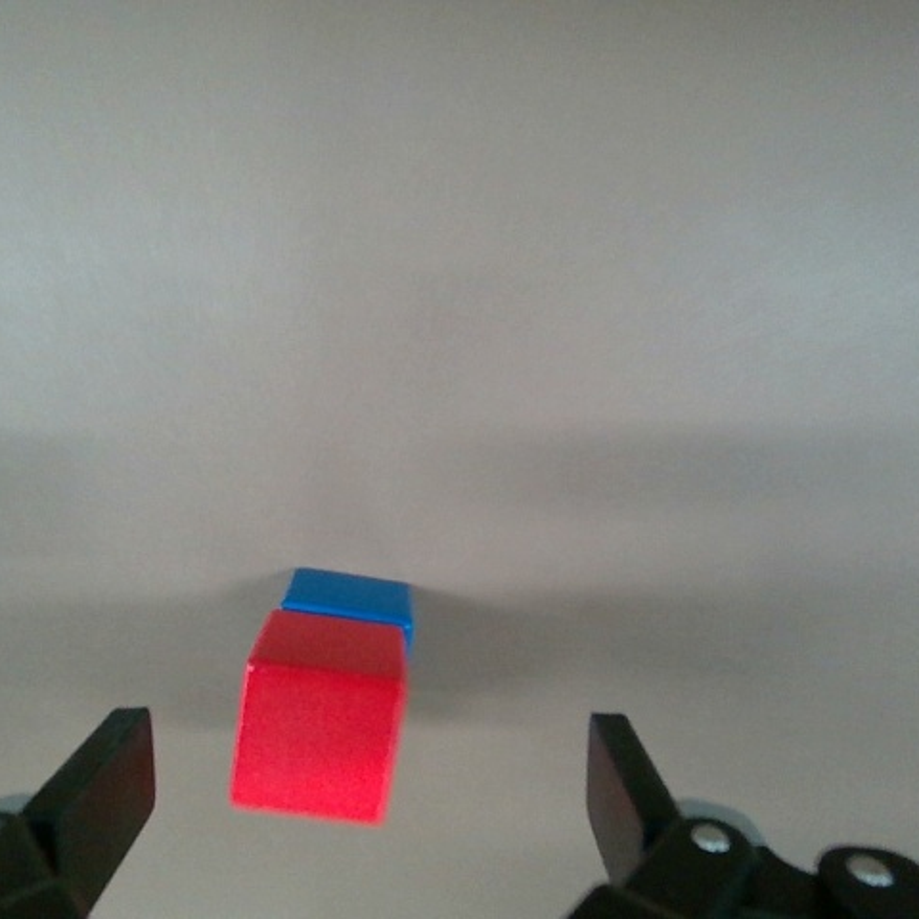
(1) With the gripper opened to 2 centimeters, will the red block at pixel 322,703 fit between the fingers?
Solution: nope
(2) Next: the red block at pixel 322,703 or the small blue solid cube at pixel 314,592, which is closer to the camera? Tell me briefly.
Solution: The nearer one is the red block.
